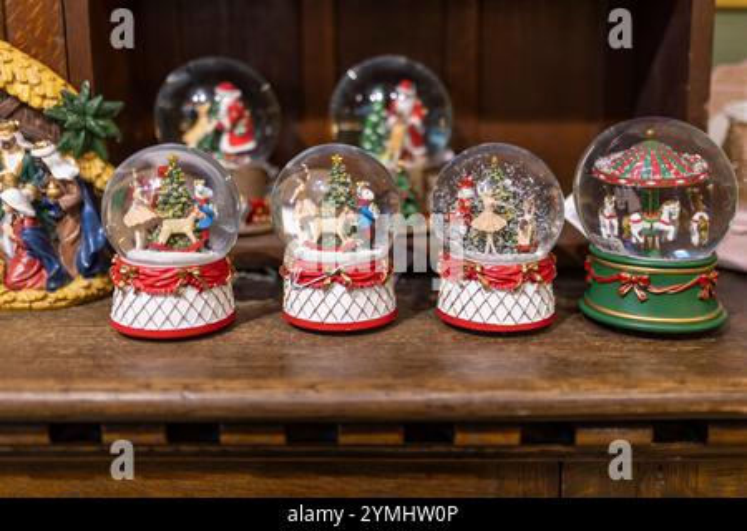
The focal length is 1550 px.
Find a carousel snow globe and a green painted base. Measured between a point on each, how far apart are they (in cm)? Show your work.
Carousel snow globe: at (654, 226), depth ~ 100.9 cm
Green painted base: at (651, 294), depth ~ 99.9 cm
Gap in the image plane ~ 4.4 cm
Depth gap = 100.9 - 99.9 = 1.0 cm
Distance = sqrt(gap in the image plane**2 + depth gap**2) = sqrt(4.4**2 + 1.0**2) = 4.5 cm
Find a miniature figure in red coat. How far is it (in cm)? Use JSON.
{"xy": [405, 125], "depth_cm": 122.3}
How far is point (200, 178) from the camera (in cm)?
102.3
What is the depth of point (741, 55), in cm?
126.1
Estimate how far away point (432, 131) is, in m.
1.234
